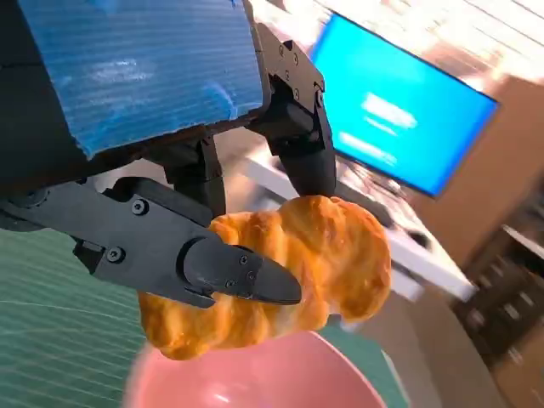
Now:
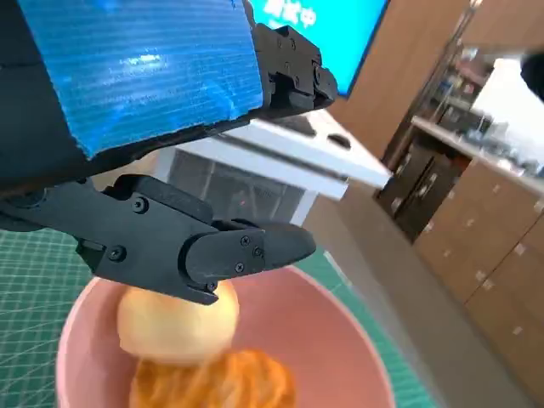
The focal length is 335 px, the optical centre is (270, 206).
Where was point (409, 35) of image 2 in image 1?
[509, 145]
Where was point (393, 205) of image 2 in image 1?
[473, 320]
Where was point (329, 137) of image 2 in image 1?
[409, 234]
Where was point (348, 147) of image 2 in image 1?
[427, 247]
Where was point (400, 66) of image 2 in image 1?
[496, 174]
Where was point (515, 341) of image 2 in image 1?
out of view
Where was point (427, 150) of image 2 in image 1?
[520, 266]
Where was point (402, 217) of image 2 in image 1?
[482, 336]
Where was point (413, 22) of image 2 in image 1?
[515, 134]
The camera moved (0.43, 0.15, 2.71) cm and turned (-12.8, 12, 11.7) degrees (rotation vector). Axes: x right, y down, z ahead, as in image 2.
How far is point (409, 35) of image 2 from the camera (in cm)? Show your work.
Same point in image 1: (509, 145)
Lens distortion: small
Corrected for the turn = (509, 145) rotated by (12.8, -12, -11.7) degrees = (407, 35)
Disparity in x = 407 − 409 = -2 px, too small to triangulate
Estimated depth ≈ 283.2 cm
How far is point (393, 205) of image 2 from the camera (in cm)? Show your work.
Same point in image 1: (473, 320)
Lens distortion: small
Corrected for the turn = (473, 320) rotated by (12.8, -12, -11.7) degrees = (391, 204)
Disparity in x = 391 − 393 = -2 px, too small to triangulate
Estimated depth ≈ 296.4 cm
